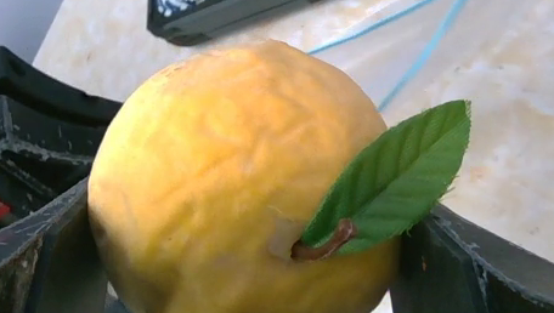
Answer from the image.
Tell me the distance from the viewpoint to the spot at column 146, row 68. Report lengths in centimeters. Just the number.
56.2
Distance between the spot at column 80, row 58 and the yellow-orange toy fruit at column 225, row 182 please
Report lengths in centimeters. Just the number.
60.3
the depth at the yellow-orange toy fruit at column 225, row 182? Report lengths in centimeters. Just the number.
9.7
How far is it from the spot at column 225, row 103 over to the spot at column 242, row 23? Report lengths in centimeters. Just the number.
37.9
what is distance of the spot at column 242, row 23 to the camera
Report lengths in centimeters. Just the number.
46.5
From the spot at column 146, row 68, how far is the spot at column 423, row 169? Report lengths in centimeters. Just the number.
50.3
